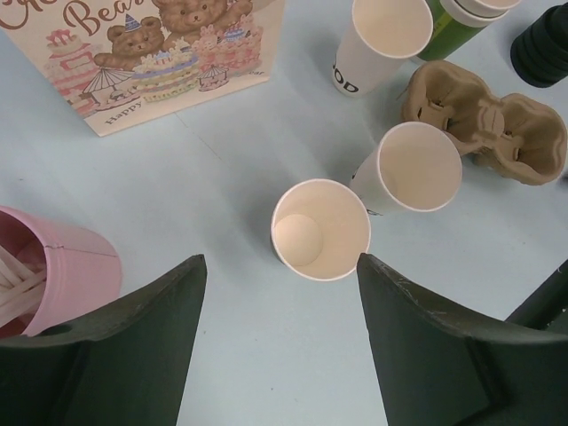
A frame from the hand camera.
**Along the approach vector, what's the offset from the TCP to the pink straw cup at (83, 281)? [centimetres] Round it.**
About 5 centimeters along the axis.

**Which way to the pink straw cup at (83, 281) from the tool tip, left or right?**
From what I can see, left.

**Given the gripper's current pointing direction, how far ahead of the fingertips is the lidless white cup at (389, 31)? [centimetres] Round it.**
The lidless white cup at (389, 31) is 33 centimeters ahead.

